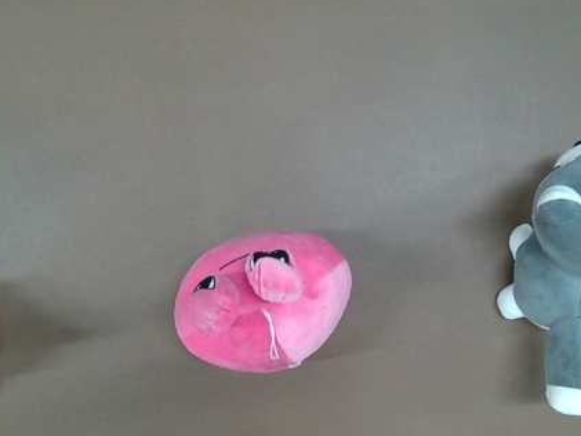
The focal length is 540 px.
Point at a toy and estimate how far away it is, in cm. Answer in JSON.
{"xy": [261, 300], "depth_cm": 48.1}
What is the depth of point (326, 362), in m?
0.649
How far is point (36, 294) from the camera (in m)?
0.652
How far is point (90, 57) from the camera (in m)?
0.628
